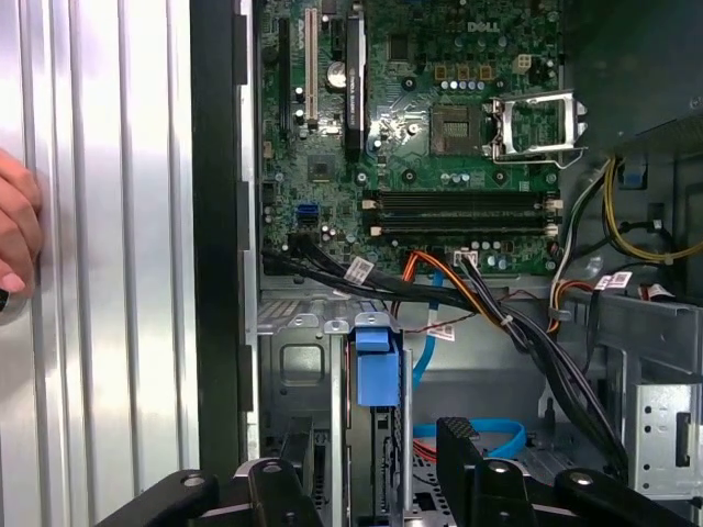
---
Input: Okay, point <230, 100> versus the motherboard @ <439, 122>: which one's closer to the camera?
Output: point <230, 100>
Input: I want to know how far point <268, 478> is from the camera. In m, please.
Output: 0.105
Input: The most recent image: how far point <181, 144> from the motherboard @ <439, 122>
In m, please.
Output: 0.215
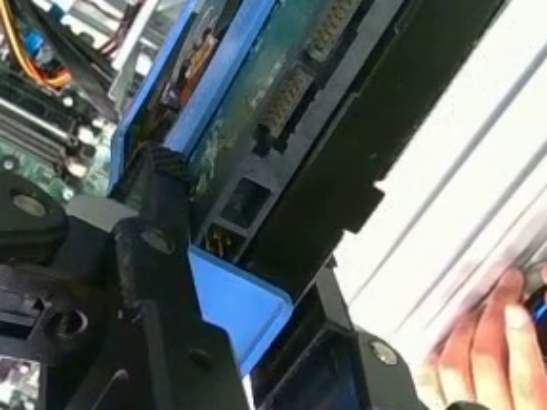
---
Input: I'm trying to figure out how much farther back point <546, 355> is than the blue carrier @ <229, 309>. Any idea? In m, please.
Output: 0.366
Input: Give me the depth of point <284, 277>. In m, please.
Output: 0.132
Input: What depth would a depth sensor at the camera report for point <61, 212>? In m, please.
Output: 0.113
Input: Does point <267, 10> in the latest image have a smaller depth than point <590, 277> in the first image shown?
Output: Yes
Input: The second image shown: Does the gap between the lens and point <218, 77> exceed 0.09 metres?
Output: Yes
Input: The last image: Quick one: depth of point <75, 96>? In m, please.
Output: 0.414
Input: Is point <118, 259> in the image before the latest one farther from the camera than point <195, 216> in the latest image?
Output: Yes
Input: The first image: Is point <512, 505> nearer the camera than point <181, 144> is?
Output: Yes
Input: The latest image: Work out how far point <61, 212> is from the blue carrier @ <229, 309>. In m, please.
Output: 0.032
